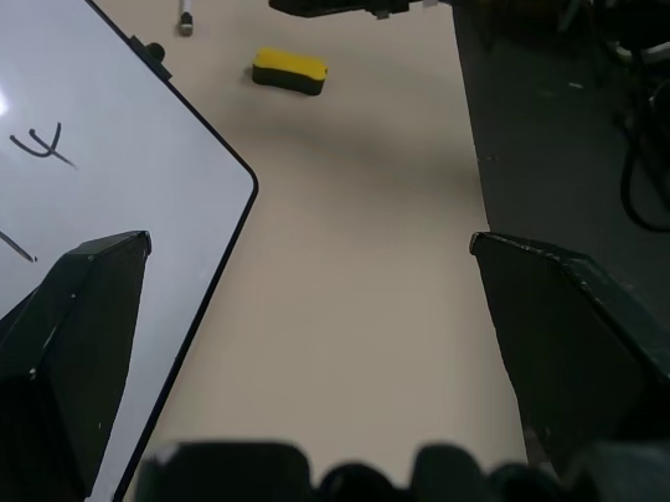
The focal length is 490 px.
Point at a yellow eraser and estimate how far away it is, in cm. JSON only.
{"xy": [288, 71], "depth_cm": 43.5}
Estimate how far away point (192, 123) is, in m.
0.330
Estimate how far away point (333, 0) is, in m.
0.340
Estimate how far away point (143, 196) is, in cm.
27.7
